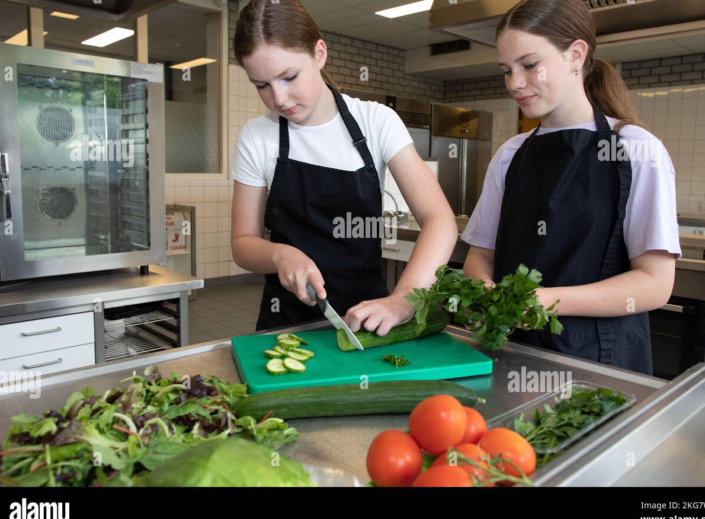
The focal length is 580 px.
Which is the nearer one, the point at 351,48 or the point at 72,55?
the point at 72,55

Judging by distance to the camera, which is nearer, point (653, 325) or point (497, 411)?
point (497, 411)

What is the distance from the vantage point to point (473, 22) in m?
2.88

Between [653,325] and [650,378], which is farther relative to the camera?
[653,325]

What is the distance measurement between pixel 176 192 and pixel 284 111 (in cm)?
617

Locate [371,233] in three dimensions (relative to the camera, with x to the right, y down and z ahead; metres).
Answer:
(0.07, -0.10, 2.19)

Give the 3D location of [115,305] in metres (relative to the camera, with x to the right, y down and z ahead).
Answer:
(-1.25, 0.24, 3.08)

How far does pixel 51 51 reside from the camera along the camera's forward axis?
2944mm

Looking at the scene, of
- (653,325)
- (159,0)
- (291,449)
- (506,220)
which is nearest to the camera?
(291,449)

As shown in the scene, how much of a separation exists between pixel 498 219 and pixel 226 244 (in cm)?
662

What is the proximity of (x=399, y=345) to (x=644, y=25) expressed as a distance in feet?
7.33

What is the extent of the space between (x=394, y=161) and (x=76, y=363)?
2007 millimetres

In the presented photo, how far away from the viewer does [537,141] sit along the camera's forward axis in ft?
6.50

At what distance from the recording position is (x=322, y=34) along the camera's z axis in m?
9.27

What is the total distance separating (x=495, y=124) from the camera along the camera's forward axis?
1053cm

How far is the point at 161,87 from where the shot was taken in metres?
3.34

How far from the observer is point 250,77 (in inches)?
72.9

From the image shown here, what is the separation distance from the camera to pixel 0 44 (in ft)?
9.11

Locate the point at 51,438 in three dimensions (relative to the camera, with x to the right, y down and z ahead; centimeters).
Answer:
(-46, 28, 91)

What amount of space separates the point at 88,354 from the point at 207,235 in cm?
520

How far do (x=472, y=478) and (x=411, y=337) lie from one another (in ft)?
2.96

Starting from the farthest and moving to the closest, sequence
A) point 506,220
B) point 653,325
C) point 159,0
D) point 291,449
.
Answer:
point 653,325
point 159,0
point 506,220
point 291,449

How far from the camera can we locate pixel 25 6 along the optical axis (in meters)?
6.09
